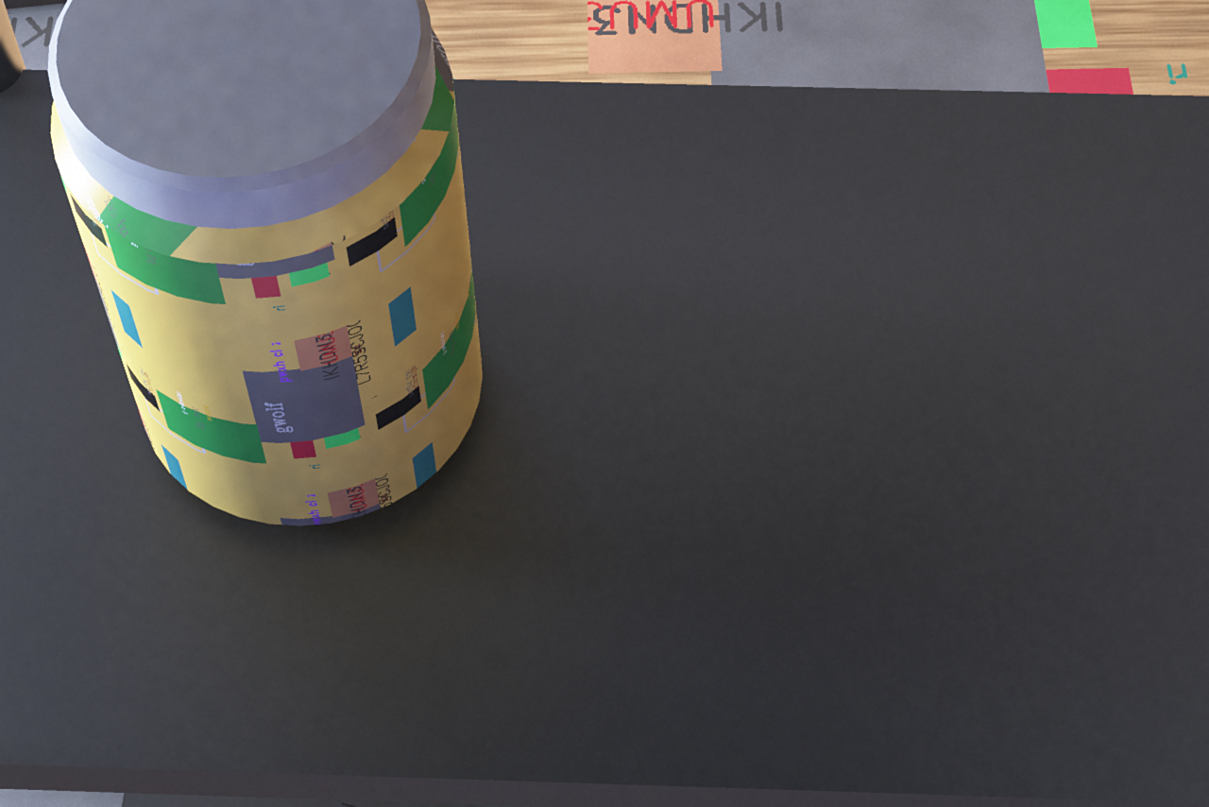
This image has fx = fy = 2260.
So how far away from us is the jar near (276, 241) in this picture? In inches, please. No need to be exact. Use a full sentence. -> In camera coordinates, the jar near (276, 241) has a depth of 17 inches.
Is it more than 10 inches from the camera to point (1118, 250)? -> Yes
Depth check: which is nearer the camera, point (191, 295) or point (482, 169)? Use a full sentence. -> Comparing point (191, 295) with point (482, 169), the nearer to the camera is point (191, 295).
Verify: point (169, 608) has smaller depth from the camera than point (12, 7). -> Yes
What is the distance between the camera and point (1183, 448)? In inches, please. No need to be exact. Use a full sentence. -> The depth of point (1183, 448) is 21 inches.
